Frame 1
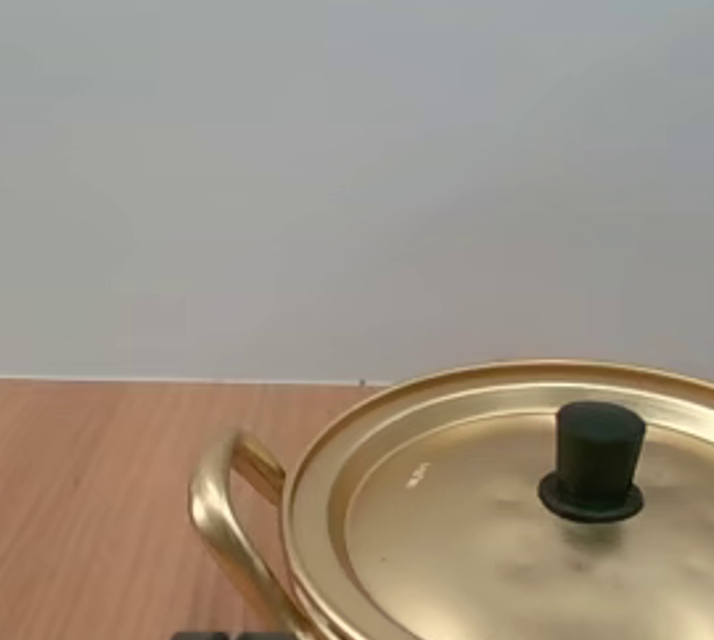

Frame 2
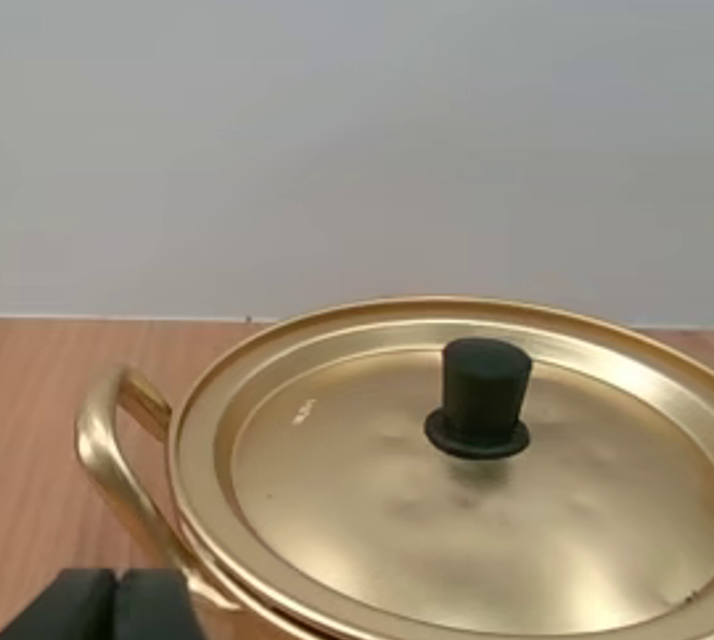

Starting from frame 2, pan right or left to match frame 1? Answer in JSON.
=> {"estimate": "left"}
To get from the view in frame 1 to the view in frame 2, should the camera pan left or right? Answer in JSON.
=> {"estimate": "right"}
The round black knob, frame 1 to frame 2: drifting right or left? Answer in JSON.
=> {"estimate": "left"}
